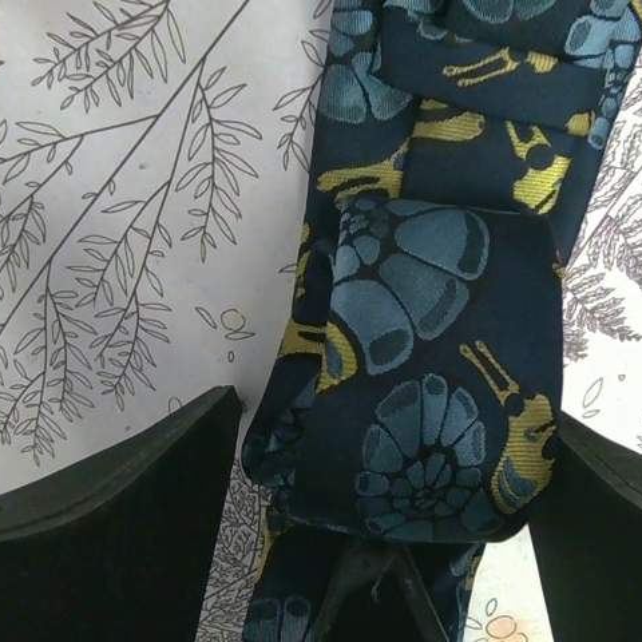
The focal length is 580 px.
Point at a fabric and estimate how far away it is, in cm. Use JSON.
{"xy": [399, 442], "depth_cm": 10.9}
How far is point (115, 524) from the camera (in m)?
0.082
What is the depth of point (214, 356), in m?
0.149
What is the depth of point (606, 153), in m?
0.135
